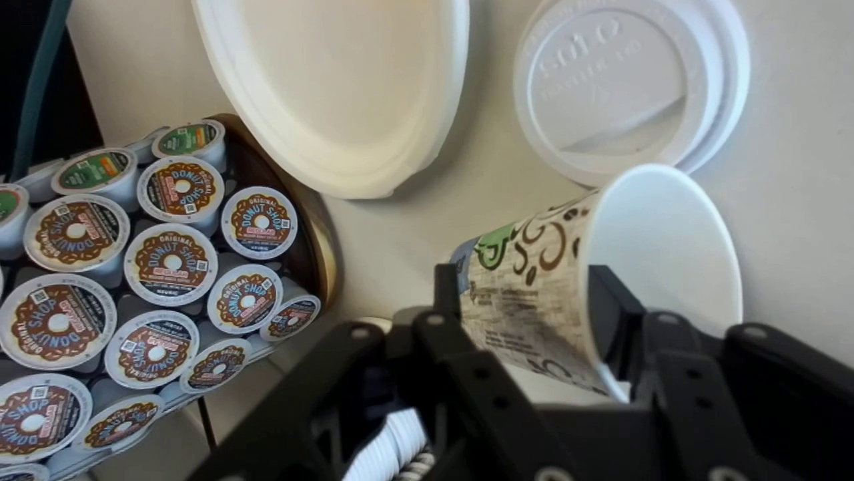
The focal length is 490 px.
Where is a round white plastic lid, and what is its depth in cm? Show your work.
Pixel: (259, 212)
Opposite edges: (221, 223), (298, 223)
Span in the image = 298 - 221 = 77 px
True span ≈ 5.1 cm
Depth = focal length · true span / span in the image = 490 · 5.1 / 77 = 32.5 cm
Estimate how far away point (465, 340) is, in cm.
11.6
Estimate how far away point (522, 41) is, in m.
0.208
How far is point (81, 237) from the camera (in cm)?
27.9
